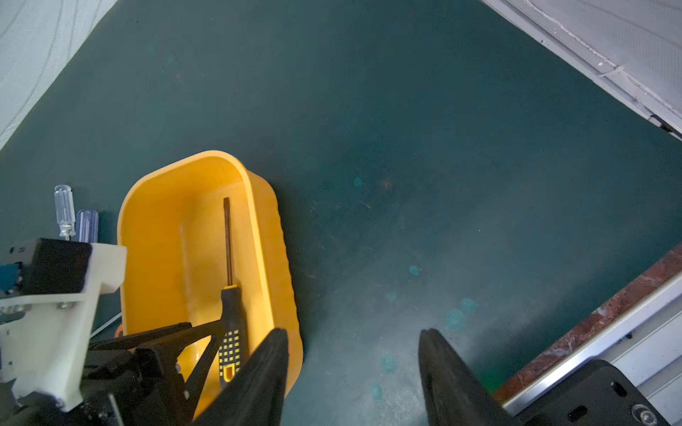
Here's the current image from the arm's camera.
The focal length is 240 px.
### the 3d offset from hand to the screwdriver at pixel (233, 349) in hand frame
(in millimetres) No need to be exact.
left 125 mm; down 156 mm; forward 107 mm

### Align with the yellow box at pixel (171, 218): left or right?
left

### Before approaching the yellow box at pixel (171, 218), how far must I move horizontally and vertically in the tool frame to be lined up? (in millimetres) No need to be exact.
left 225 mm; down 57 mm

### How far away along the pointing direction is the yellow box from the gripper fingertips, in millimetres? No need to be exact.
205 mm

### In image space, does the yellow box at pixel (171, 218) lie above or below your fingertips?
above

